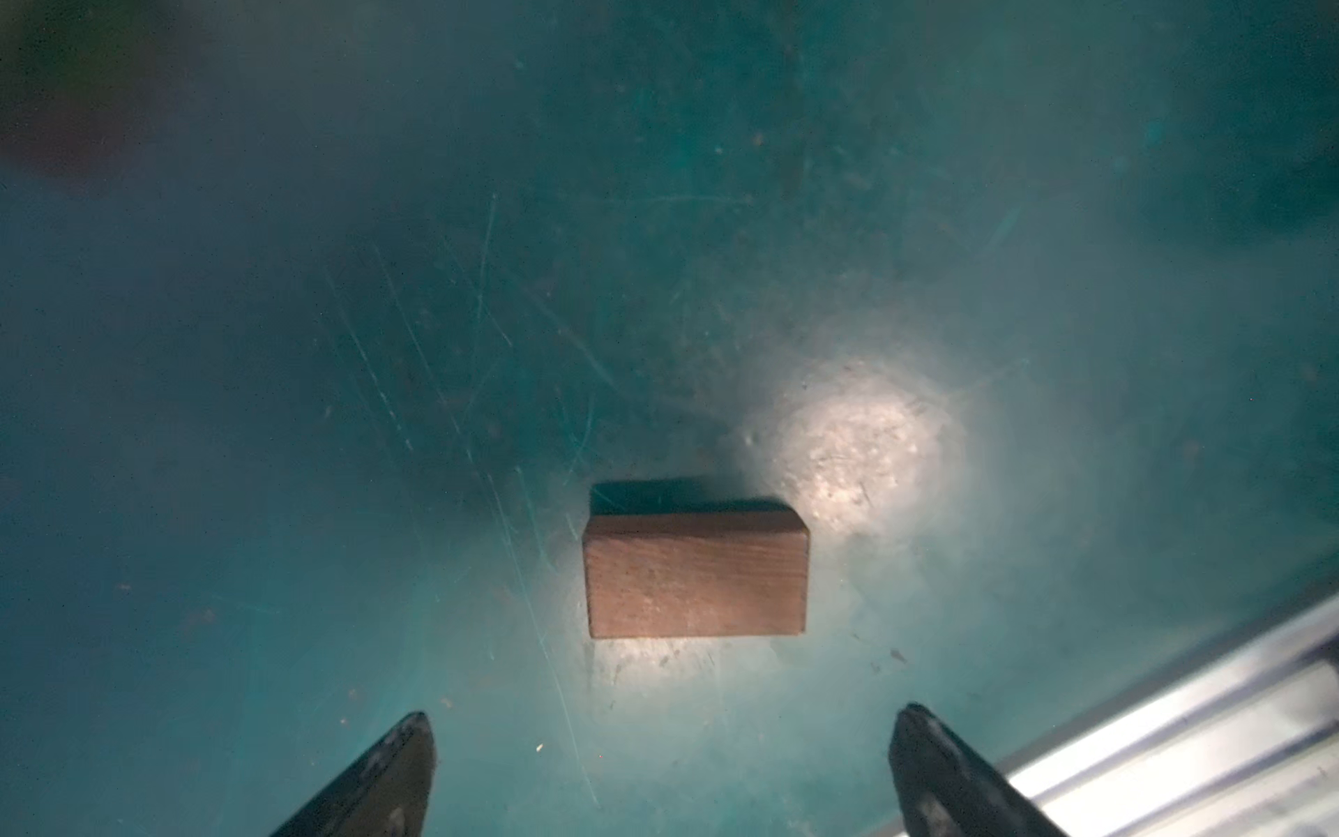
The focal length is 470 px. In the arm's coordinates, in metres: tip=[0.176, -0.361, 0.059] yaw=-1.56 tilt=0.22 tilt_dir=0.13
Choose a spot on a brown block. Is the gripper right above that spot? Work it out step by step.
Brown block: at (696, 576)
Spot straight below the gripper: (661, 618)
Gap right in the picture: about 0.009 m
Gap up in the picture: about 0.012 m
Picture right, in the arm's axes = (cos(yaw), sin(yaw)) = (cos(-1.56), sin(-1.56)) = (0.011, -1.000)
Picture up, in the arm's axes = (-sin(yaw), cos(yaw)) = (1.000, 0.011)
Move = gap right * picture right + gap up * picture up = 0.009 * (0.011, -1.000) + 0.012 * (1.000, 0.011) = (0.012, -0.009) m
Target = tip + move = (0.176, -0.361) + (0.012, -0.009) = (0.188, -0.370) m
Length of the move = sqrt(0.012^2 + (-0.009)^2) = 0.015 m
Lined up (within 0.02 m)? 0.015 < 0.02, so yes
